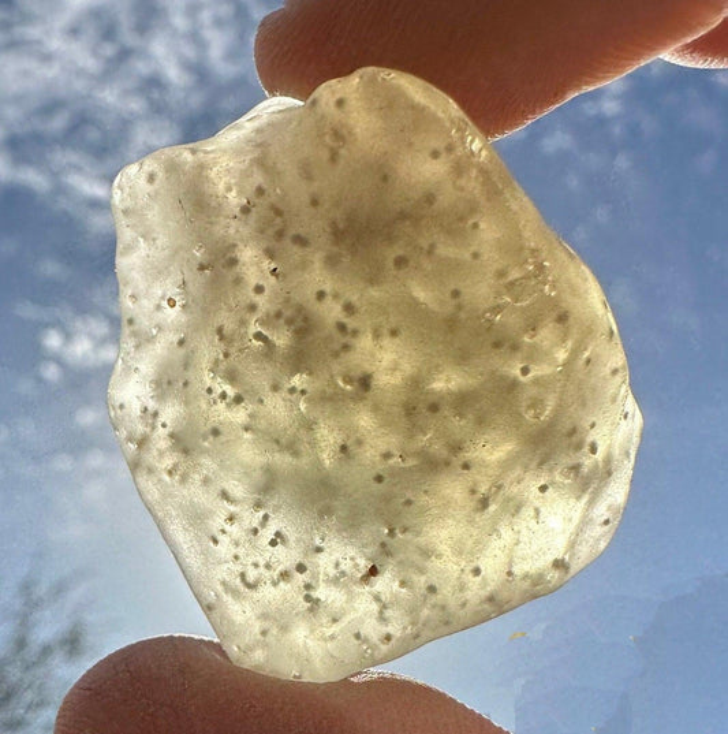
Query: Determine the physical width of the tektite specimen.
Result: 33 mm
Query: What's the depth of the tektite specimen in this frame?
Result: 71 mm
